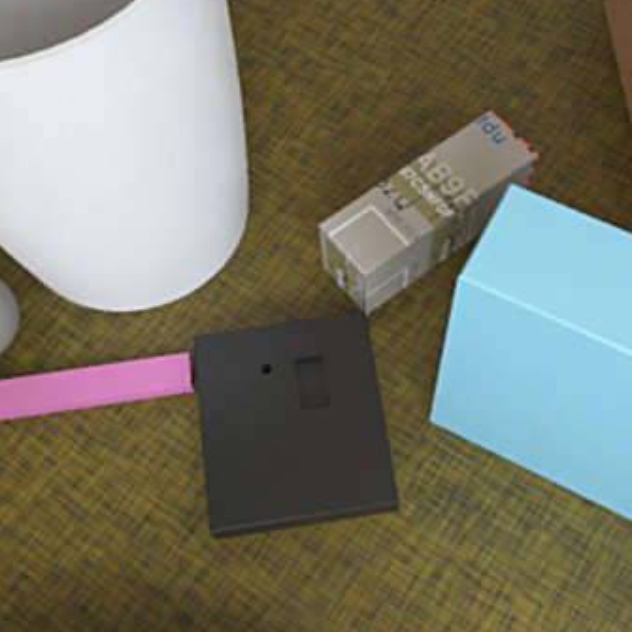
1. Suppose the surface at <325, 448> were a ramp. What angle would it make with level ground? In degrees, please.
0°
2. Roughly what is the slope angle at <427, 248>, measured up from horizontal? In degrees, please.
90°
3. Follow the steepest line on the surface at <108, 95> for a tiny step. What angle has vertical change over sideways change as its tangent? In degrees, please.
89°
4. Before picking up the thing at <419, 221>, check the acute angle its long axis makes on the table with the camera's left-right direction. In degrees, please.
37°
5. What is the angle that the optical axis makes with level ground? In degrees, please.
63°
